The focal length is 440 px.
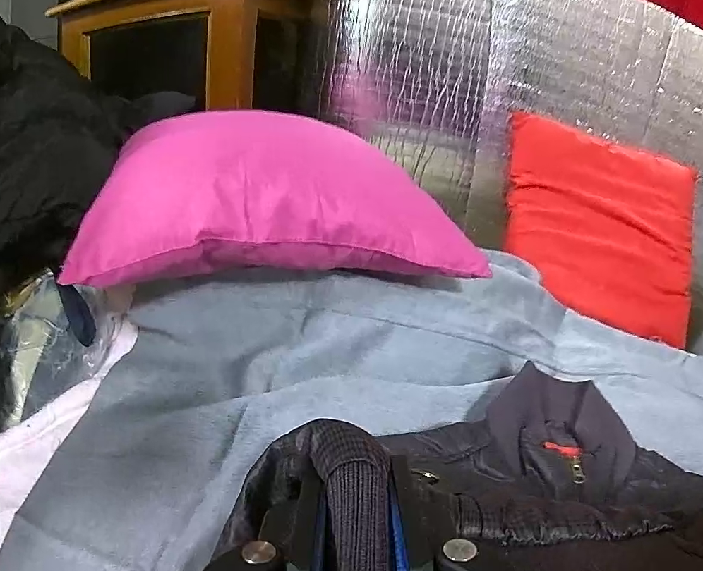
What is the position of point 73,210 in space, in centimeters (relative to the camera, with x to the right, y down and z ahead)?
(-26.4, -8.3, 35.2)

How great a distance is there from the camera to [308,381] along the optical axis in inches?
15.55

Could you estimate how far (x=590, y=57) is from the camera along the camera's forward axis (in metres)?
0.685

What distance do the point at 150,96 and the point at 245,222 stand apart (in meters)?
0.509

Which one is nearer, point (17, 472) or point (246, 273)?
point (17, 472)

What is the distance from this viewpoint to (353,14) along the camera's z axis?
74.3cm

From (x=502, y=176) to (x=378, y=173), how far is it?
52.9 centimetres

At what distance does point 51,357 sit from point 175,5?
0.607m

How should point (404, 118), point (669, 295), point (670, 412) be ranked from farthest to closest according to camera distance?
point (404, 118) > point (669, 295) > point (670, 412)

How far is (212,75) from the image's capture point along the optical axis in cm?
66.2

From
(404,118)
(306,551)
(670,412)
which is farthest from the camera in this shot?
(404,118)

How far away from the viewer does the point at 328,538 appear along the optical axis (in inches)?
3.17

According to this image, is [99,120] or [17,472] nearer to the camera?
[17,472]

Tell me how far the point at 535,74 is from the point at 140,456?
2.926ft

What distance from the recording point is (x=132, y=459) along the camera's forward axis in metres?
0.298

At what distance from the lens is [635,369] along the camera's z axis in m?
0.460

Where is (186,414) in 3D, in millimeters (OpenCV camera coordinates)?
(-145, 109, 345)

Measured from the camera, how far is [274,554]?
2.70 inches

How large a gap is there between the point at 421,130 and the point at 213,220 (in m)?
0.633

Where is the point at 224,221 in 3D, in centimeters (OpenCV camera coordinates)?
(-10.2, -5.4, 33.9)

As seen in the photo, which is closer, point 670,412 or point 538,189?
point 670,412

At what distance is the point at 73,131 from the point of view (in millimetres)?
366

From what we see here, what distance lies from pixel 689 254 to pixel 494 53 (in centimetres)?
54.1
